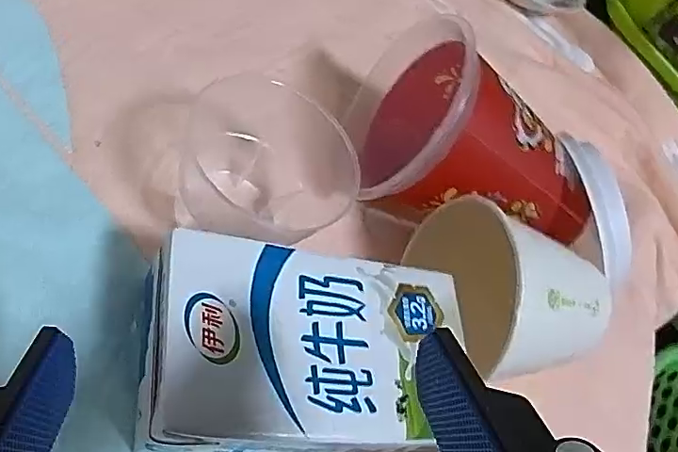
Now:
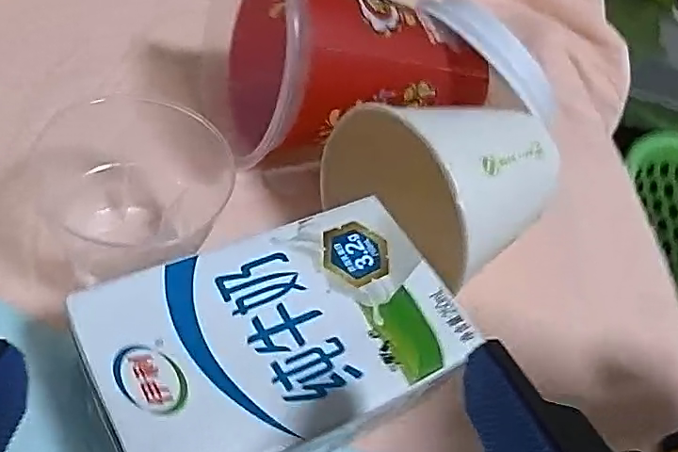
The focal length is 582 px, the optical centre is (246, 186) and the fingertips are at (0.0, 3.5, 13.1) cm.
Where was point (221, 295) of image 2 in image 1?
[298, 291]
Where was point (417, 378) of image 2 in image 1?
[414, 436]
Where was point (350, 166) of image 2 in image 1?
[442, 241]
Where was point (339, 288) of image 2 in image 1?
[390, 334]
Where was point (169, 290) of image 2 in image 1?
[259, 265]
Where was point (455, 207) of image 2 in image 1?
[511, 318]
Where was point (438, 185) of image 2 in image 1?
[507, 293]
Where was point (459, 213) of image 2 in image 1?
[512, 324]
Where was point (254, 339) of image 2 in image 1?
[307, 339]
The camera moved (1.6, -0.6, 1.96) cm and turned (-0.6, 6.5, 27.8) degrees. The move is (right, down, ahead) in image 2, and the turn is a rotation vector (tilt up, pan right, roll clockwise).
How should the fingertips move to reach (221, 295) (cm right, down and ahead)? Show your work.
Match in image 1: (298, 291)
Lens distortion: small
With the camera's turn undone = (298, 291) rotated by (0.6, -6.5, -27.8) degrees = (275, 264)
Shift in x = 275 - 221 = 54 px
Pixels from centre = 275 - 246 = 29 px
Depth = (focal length * move right - pixels from centre * move ahead) / shift = (582 * 1.6 - 29 * 1.96) / 54 = (931.2 - 56.84) / 54 = 874.36 / 54 = 16.2 cm
Right of the camera = (x - centre x) * depth / focal length = (221 - 246) * 16.2 / 582 = -0.7 cm
Down from the camera = (y - centre y) * depth / focal length = (295 - 186) * 16.2 / 582 = 3.0 cm
Offset = (right, down, depth) - fingertips = (-0.7, 3.0, 16.2) - (0.0, 3.5, 13.1) = (-0.7, -0.5, 3.1) cm
Between the fingers? no
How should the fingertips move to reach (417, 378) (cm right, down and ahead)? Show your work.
Match in image 1: (414, 436)
Lens distortion: significant, but it mostly cancels in the depth
With the camera's turn undone = (414, 436) rotated by (0.6, -6.5, -27.8) degrees = (437, 333)
Shift in y = 333 - 378 = -45 px
Pixels from centre = 333 - 186 = 147 px
Depth = (focal length * move down - pixels from centre * move ahead) / shift = (582 * (-0.6) - 147 * 1.96) / (-45) = (-349.2 - 288.12) / (-45) = -637.32 / (-45) = 14.2 cm
Right of the camera ≈ 4.5 cm
Down from the camera ≈ 5.0 cm
Offset = (right, down, depth) - fingertips = (4.5, 5.0, 14.2) - (0.0, 3.5, 13.1) = (4.5, 1.5, 1.1) cm
Between the fingers? maybe
